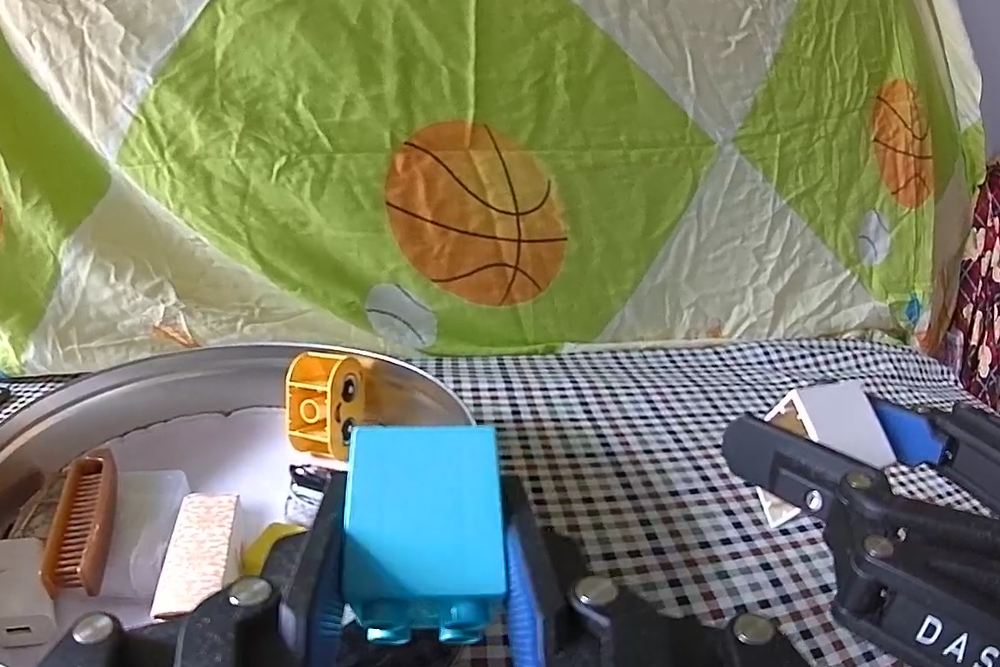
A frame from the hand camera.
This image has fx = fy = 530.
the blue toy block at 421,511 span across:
3.1 cm
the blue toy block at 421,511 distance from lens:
10.1 cm
